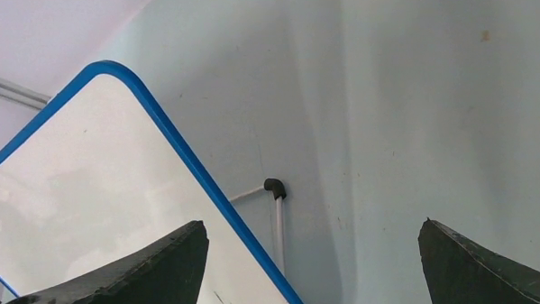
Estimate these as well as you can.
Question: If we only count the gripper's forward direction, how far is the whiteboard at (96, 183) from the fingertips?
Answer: roughly 58 mm

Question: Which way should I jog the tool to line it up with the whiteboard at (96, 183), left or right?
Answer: left

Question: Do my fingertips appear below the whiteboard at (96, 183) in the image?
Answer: yes

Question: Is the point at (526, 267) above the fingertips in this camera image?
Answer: no

